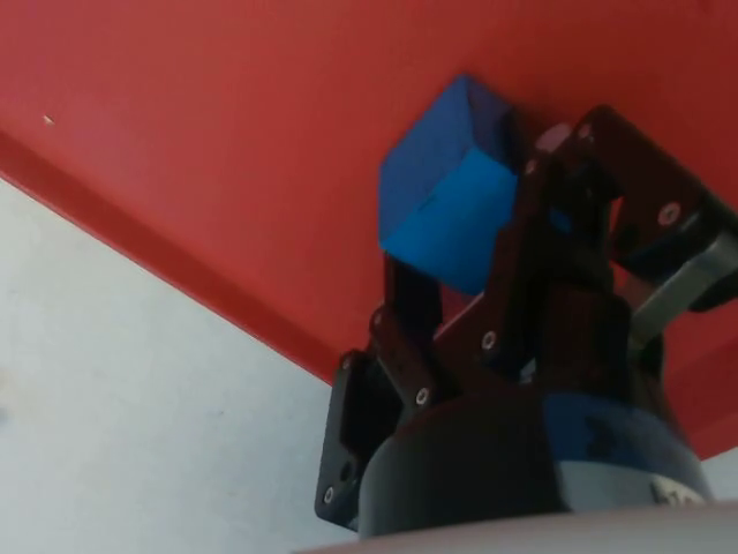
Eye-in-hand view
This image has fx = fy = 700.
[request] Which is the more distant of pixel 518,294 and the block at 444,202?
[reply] The block at 444,202.
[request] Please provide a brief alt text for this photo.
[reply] Robotic gripper at a blue block
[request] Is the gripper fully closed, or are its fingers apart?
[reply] Its fingers are apart
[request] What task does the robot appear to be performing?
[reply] The robot appears to be grasping or handling a blue block over a red surface.
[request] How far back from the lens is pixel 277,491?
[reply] 42.7 centimeters.
